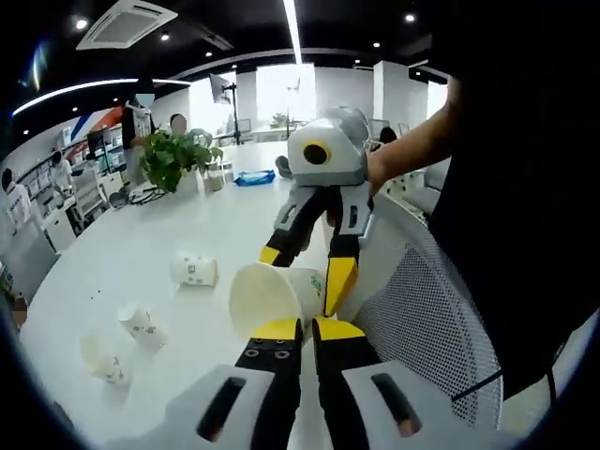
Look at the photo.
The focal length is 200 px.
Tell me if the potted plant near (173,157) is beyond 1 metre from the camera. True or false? False
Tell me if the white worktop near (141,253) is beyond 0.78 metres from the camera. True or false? False
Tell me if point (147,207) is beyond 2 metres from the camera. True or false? False
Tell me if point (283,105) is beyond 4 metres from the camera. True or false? True
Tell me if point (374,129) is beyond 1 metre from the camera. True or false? True
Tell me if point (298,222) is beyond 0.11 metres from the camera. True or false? True
